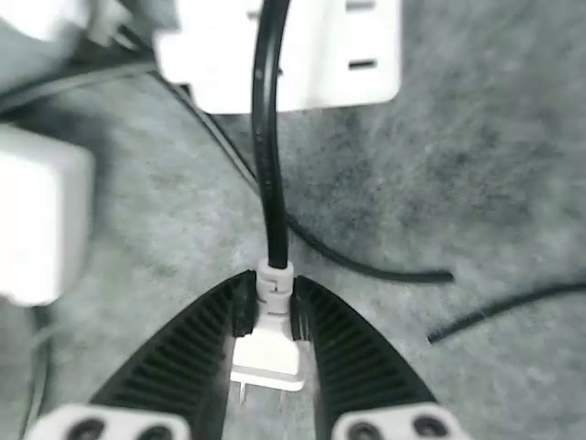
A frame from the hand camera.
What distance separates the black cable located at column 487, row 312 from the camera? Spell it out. One hundred forty-seven millimetres.
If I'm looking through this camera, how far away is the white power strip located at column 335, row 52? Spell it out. Ninety-five millimetres.
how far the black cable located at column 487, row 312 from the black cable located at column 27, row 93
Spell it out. One hundred sixty-four millimetres.
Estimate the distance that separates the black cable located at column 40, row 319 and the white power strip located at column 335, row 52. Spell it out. One hundred forty-two millimetres.
